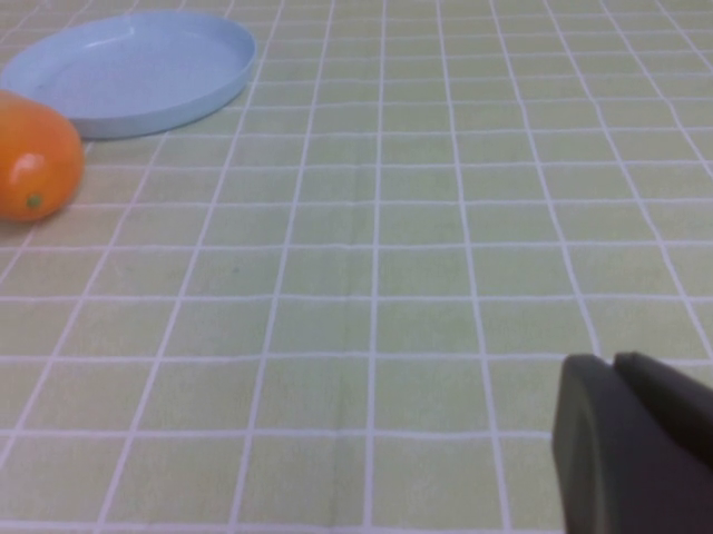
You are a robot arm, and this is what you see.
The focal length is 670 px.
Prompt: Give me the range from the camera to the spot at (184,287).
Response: The camera is 12.4 inches from the spot at (184,287).

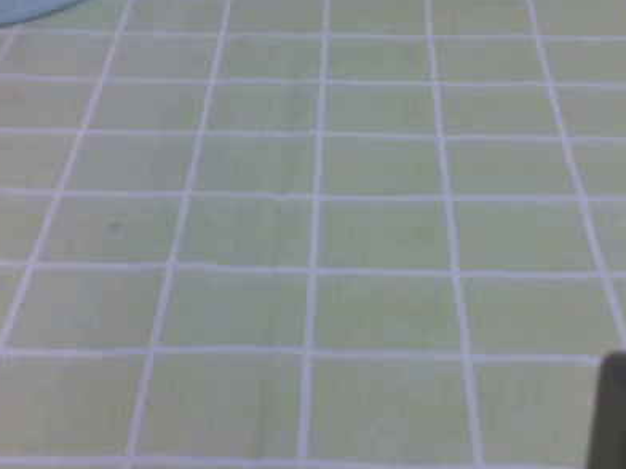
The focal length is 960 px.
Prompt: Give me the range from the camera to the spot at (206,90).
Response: The camera is 15.0 inches from the spot at (206,90).

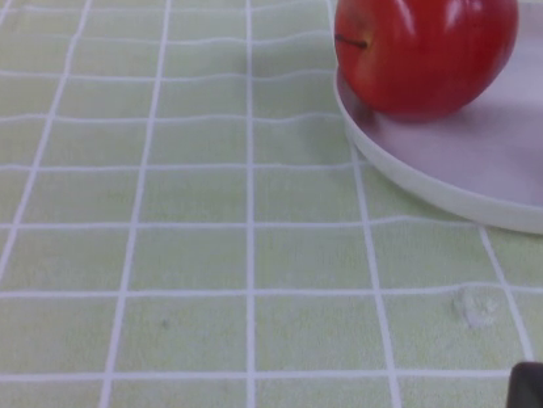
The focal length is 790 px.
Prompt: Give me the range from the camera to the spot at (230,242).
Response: The camera is 12.5 inches from the spot at (230,242).

